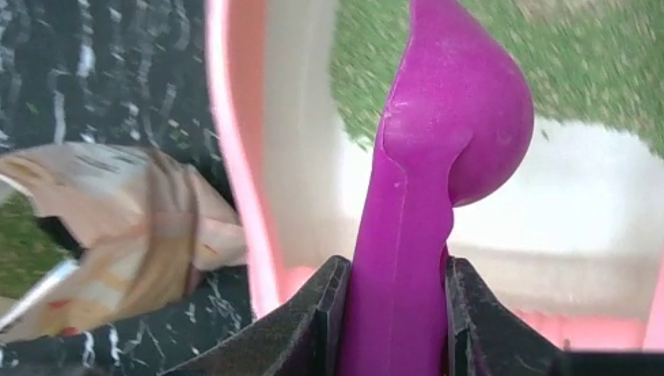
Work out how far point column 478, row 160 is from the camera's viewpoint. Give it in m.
0.162
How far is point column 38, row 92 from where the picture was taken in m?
0.605
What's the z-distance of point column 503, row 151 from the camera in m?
0.168
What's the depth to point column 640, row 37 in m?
0.330
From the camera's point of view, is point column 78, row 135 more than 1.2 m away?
no
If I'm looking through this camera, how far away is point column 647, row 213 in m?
0.341
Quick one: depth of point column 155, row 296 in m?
0.465
